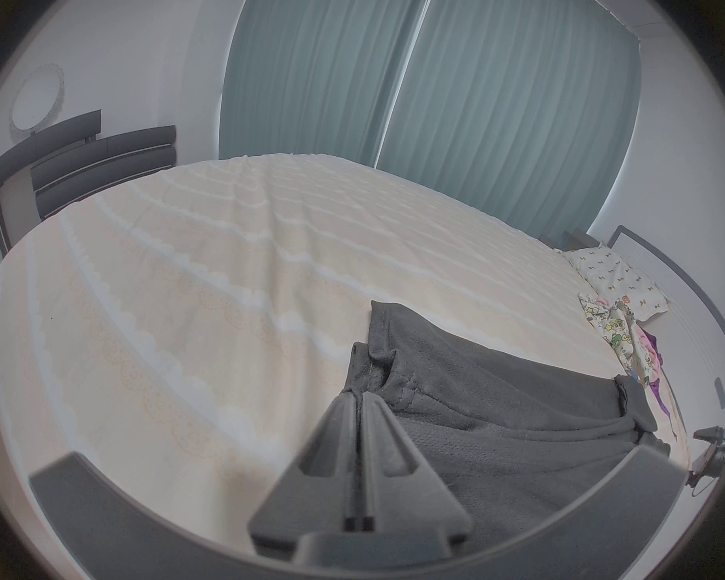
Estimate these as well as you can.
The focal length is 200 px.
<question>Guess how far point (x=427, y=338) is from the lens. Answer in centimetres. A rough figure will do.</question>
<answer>14 cm</answer>
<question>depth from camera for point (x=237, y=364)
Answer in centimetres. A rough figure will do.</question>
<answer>11 cm</answer>
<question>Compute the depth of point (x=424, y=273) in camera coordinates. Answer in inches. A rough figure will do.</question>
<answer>10 in</answer>
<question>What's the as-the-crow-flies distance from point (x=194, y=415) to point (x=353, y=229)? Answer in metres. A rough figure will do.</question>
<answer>0.28 m</answer>
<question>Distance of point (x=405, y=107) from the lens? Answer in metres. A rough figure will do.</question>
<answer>1.07 m</answer>
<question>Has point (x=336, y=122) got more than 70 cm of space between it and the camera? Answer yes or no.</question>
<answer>Yes</answer>
